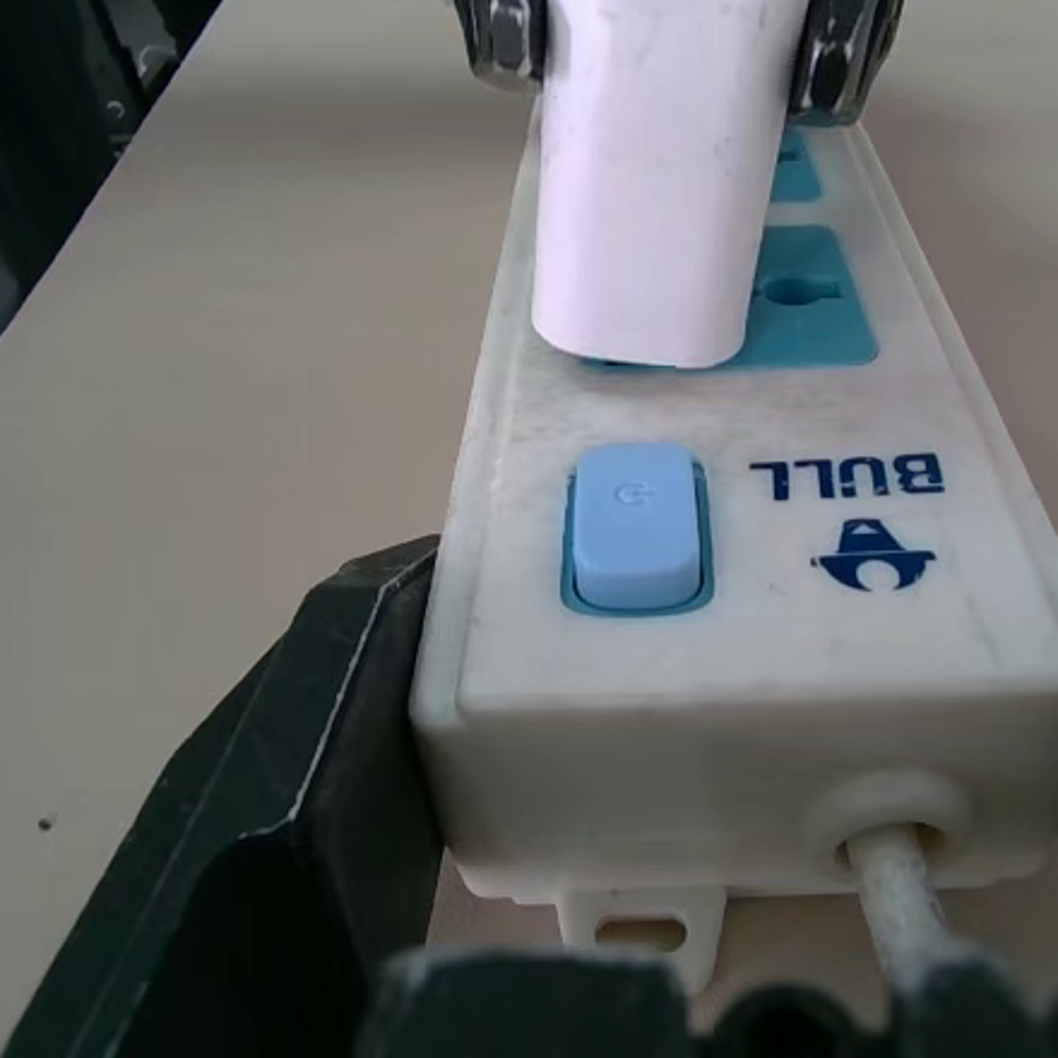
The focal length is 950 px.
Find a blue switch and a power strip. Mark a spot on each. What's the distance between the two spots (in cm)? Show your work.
Blue switch: at (636, 527), depth ≈ 8.1 cm
Power strip: at (876, 650), depth ≈ 7.4 cm
Gap in the image plane ≈ 2.1 cm
Depth gap = 8.1 − 7.4 = 0.7 cm
Straight-line distance = √(gap in the image plane² + depth gap²) = √(2.1² + 0.7²) = 2.2 cm
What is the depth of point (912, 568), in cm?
8.0
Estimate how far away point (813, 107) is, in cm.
8.7
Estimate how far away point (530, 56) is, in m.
0.08
